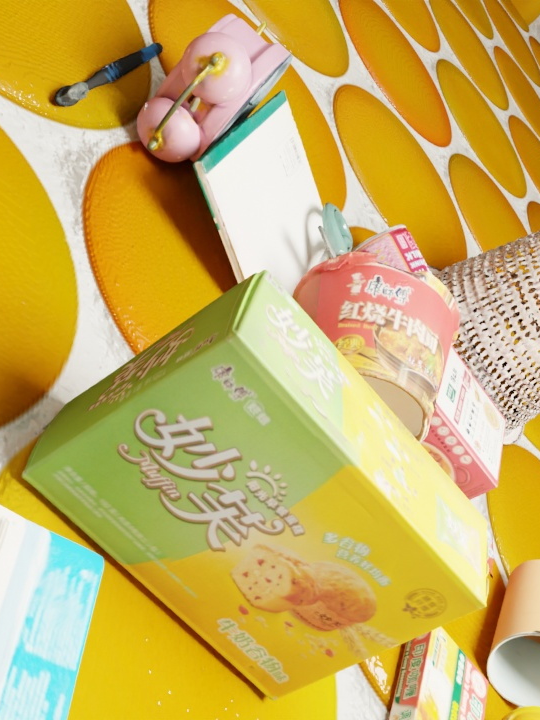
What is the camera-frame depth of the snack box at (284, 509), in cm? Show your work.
Edge pixels: (131, 359), (387, 650)
True size parallel to the image plane ≈ 21.3 cm
Size in the image = √((387 - 131)² + (650 - 359)²) = 388 px
Focal length ≈ 920 px
Distance from the camera = focal length × true size / size in the image = 920 × 21.3 / 388 = 50.5 cm
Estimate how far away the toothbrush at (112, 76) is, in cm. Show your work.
Edge pixels: (53, 103), (162, 48)
True size parallel to the image plane ≈ 9.5 cm
Size in the image = √((162 - 53)² + (103 - 48)²) = 122 px
Distance from the camera = focal length × true size / size in the image = 920 × 9.5 / 122 = 71.6 cm
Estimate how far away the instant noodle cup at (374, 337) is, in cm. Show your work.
Edge pixels: (300, 280), (429, 426)
True size parallel to the image plane ≈ 15.1 cm
Size in the image = √((429 - 300)² + (426 - 280)²) = 195 px
Distance from the camera = focal length × true size / size in the image = 920 × 15.1 / 195 = 71.2 cm
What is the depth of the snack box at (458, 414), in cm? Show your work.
Edge pixels: (452, 351), (474, 497)
True size parallel to the image plane ≈ 14.3 cm
Size in the image = √((474 - 452)² + (497 - 351)²) = 148 px
Distance from the camera = focal length × true size / size in the image = 920 × 14.3 / 148 = 88.9 cm
